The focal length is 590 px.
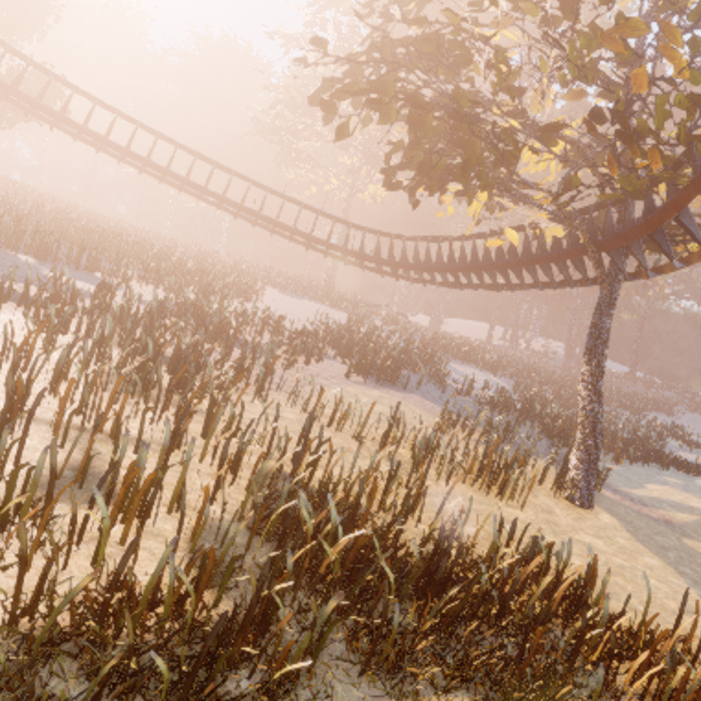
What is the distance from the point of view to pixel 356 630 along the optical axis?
22.4 feet

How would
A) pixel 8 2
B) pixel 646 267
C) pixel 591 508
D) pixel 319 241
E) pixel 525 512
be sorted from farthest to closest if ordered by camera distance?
pixel 8 2, pixel 319 241, pixel 591 508, pixel 646 267, pixel 525 512

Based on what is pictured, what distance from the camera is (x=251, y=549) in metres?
7.90

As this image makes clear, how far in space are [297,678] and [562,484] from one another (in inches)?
491

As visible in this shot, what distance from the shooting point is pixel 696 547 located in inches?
590

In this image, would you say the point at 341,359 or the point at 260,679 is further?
the point at 341,359

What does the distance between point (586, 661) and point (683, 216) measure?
956 centimetres

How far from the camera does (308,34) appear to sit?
44.2 meters

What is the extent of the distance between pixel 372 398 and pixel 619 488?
29.7 feet

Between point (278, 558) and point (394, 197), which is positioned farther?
point (394, 197)

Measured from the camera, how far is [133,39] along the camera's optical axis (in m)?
79.2

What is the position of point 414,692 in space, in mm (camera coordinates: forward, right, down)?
(6236, 718, 3745)

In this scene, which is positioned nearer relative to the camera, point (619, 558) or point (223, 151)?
point (619, 558)

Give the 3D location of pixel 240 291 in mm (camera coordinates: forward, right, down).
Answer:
(31579, -5673, -3022)

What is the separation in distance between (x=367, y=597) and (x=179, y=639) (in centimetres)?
305

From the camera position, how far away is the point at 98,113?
62996mm

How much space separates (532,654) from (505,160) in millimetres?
10065

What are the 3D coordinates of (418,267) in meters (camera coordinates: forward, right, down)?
(26.47, 3.15, -3.67)

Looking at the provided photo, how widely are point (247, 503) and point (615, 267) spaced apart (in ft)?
38.3

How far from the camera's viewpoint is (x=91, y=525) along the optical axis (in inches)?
286

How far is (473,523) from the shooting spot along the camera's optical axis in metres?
11.6

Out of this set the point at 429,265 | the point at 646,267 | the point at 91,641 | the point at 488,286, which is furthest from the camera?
the point at 429,265

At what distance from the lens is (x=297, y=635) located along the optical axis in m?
6.56
